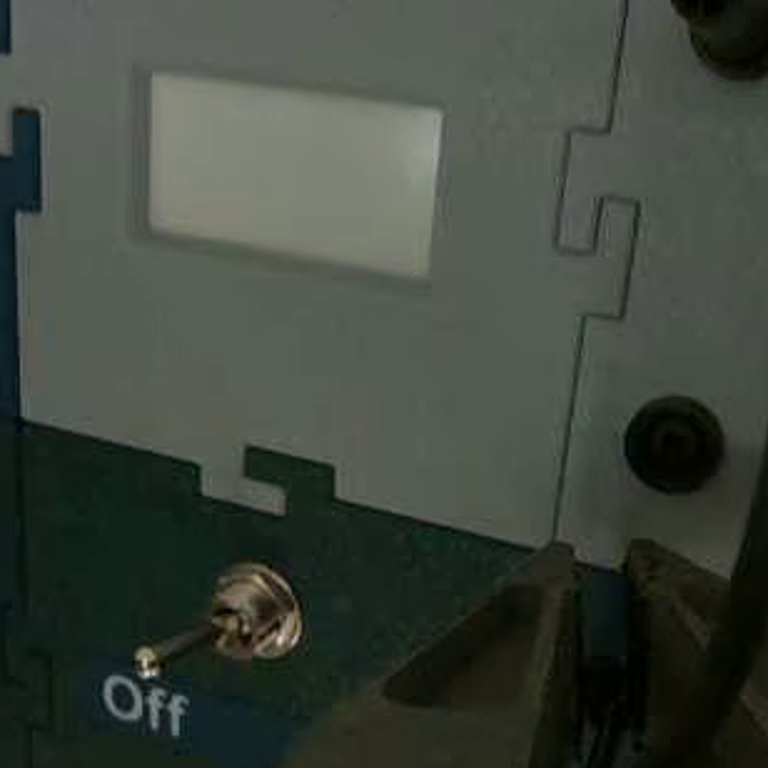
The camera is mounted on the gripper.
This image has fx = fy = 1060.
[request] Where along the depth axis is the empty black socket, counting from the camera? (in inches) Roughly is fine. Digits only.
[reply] 6
